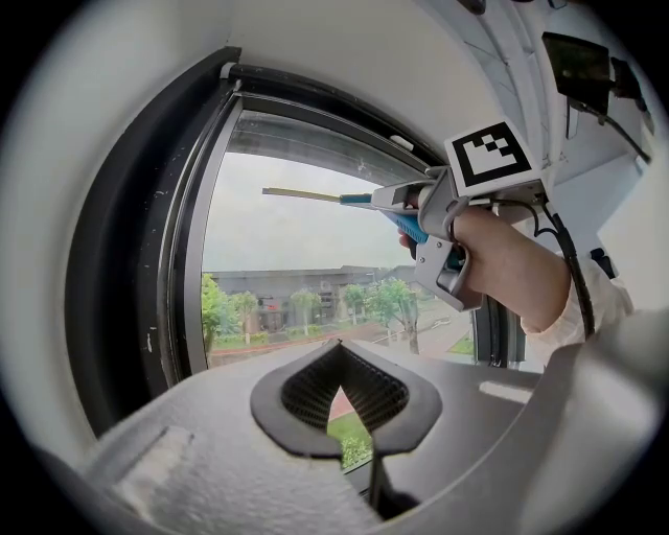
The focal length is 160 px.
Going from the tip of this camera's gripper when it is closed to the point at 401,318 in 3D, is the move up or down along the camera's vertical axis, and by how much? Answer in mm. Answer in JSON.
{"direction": "down", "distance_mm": 82}

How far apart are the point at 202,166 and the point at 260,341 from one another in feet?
0.84

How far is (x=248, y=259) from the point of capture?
0.760 feet

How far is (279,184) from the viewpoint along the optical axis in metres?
0.27

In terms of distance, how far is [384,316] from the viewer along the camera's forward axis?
344 millimetres

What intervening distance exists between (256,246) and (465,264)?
0.900ft

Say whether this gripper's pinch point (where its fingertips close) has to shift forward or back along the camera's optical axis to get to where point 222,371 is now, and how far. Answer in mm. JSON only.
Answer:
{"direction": "back", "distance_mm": 51}

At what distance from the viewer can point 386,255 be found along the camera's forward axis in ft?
1.20

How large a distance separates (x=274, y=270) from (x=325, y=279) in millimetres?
93

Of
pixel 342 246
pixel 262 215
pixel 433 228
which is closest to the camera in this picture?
pixel 433 228

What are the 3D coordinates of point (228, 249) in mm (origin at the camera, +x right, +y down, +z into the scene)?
(-169, -24, 219)

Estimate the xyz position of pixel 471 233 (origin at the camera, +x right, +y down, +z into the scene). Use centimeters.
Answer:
(11.0, -2.5, 10.5)

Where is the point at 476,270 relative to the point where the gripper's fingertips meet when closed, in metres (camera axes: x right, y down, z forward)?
(0.116, -0.048, 0.004)

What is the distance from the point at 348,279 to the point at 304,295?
9.4 cm

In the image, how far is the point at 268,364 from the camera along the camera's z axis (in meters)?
0.07

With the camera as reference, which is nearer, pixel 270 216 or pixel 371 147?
pixel 270 216

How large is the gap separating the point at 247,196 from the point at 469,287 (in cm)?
33.5

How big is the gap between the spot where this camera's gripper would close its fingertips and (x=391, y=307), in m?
0.28

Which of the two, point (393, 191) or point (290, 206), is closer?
point (393, 191)

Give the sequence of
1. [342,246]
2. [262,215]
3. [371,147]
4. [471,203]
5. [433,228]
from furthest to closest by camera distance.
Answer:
[371,147], [342,246], [262,215], [433,228], [471,203]

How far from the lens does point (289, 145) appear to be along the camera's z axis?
286 millimetres

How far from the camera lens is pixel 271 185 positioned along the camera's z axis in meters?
0.26

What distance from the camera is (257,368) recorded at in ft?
0.22

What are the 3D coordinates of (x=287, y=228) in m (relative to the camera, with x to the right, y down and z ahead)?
(-0.086, -0.064, 0.269)

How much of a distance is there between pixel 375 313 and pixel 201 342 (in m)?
0.31

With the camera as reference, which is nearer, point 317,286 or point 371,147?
point 317,286

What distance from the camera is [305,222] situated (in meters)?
0.29
